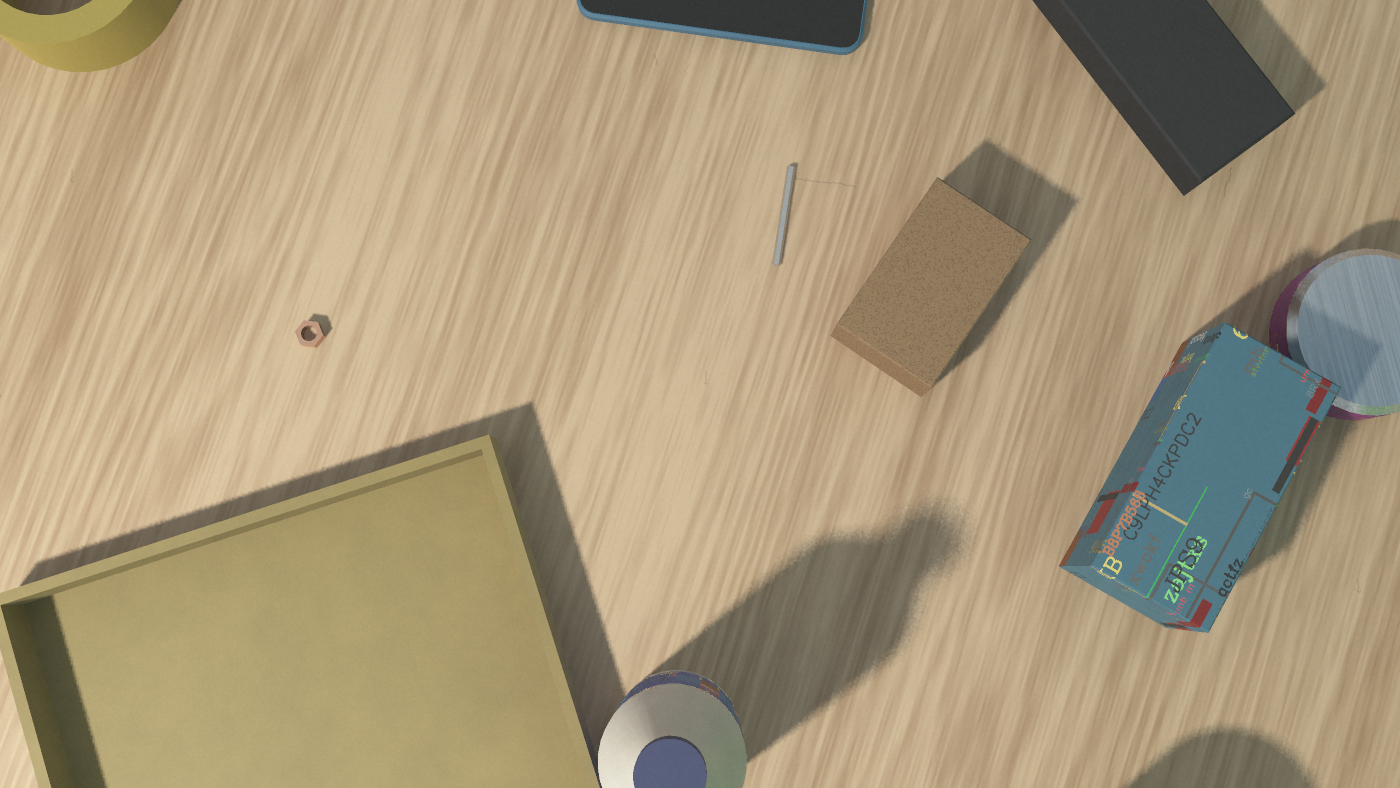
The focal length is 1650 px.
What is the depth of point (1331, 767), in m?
0.840
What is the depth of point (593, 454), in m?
0.858
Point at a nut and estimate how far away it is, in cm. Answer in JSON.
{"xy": [302, 330], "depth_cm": 86.0}
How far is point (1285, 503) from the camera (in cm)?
85.5
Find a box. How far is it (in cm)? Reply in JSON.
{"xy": [930, 287], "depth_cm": 82.4}
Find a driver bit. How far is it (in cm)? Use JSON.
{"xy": [783, 215], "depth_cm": 86.7}
